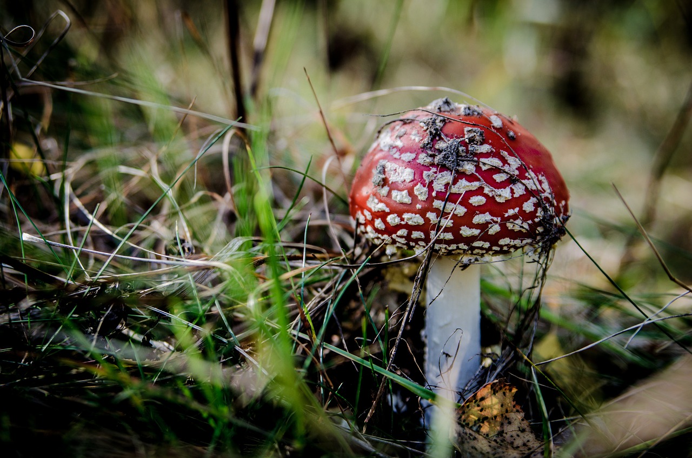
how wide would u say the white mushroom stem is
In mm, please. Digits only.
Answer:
22
